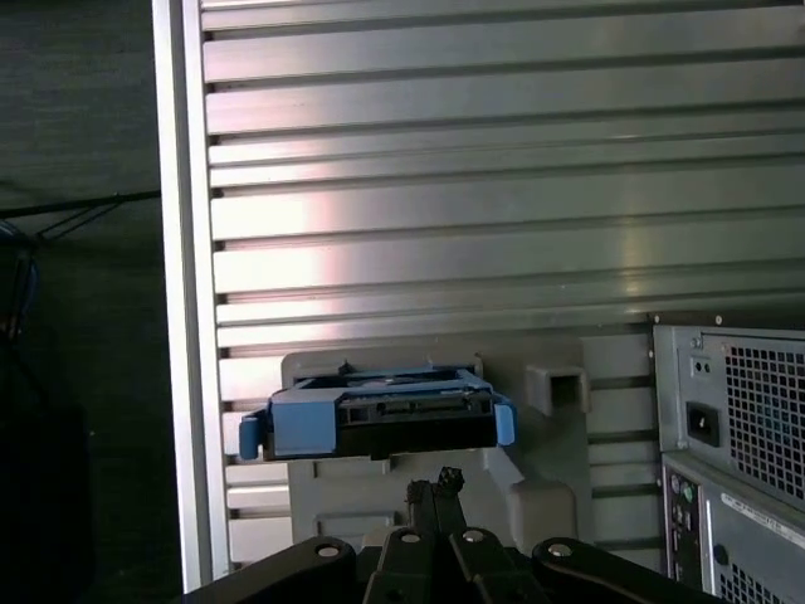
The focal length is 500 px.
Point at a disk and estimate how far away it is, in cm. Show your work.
Location: (377, 413)
Edges: (240, 423), (514, 407)
Apparent size = sqrt((514 - 240)^2 + (423 - 407)^2) = 274 px
Real size: about 11.2 cm
Distance = focal length * real size / apparent size = 500 * 11.2 / 274 = 20.4 cm
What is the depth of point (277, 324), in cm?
36.9
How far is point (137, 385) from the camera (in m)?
1.20
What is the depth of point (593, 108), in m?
0.37
